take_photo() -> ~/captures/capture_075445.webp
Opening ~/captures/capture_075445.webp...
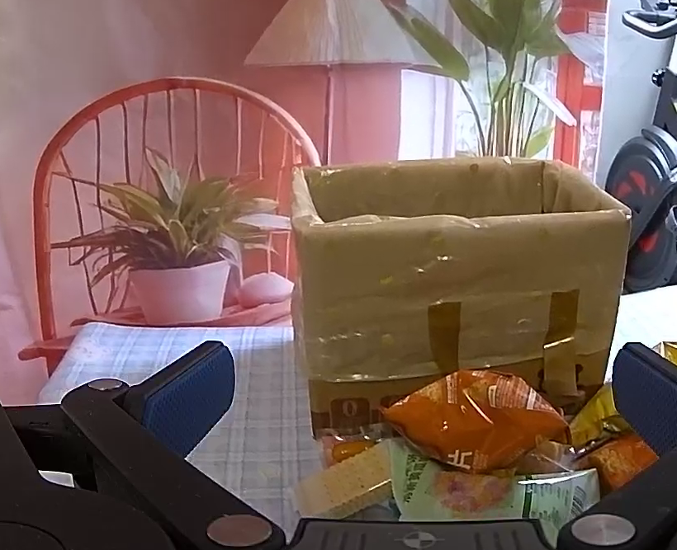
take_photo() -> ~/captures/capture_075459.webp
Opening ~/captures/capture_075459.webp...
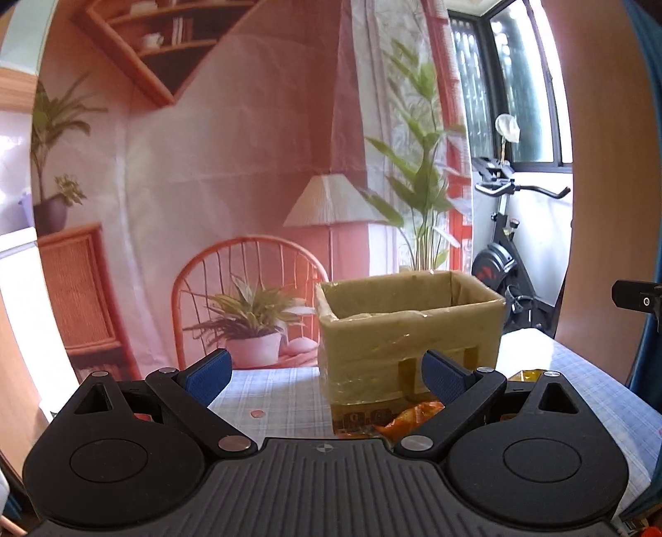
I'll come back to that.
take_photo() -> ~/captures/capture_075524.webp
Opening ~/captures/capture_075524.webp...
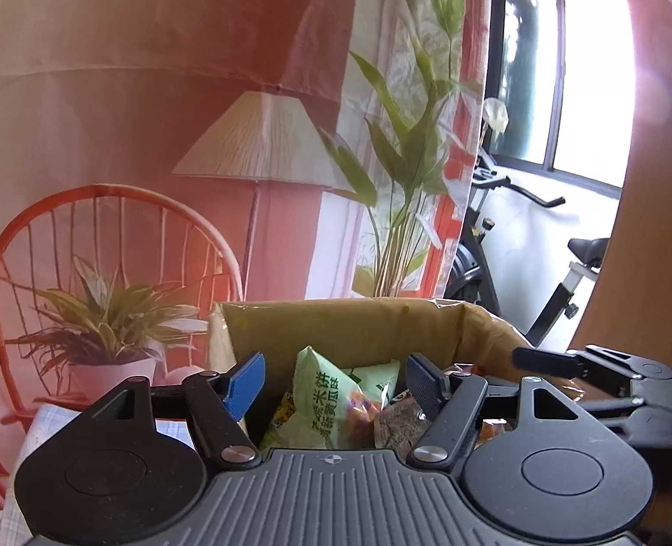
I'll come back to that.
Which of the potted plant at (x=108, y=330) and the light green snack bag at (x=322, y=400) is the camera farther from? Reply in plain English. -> Looks like the potted plant.
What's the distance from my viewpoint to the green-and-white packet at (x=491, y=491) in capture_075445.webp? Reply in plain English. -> The depth is 0.375 m.
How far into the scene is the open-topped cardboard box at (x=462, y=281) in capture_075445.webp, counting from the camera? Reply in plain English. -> I'd say 0.495 m.
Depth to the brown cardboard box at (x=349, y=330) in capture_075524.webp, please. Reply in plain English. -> Looks like 0.328 m.
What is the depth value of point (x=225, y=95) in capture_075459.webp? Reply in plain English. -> Depth: 0.584 m.
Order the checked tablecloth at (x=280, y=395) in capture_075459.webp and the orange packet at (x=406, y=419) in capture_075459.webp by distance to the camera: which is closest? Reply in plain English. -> The orange packet is the nearer one.
